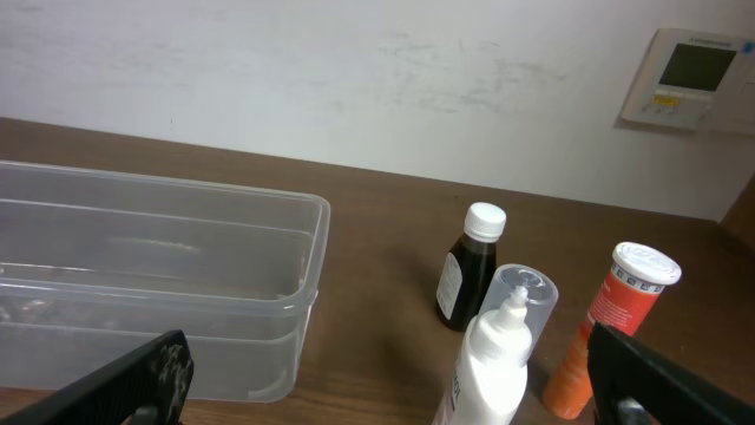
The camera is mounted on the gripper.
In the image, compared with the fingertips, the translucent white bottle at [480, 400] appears lower.
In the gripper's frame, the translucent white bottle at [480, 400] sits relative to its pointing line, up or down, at 8.0 centimetres down.
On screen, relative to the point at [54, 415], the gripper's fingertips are higher.
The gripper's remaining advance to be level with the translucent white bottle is 5.1 centimetres.
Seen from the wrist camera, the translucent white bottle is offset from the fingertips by 4.9 centimetres right.
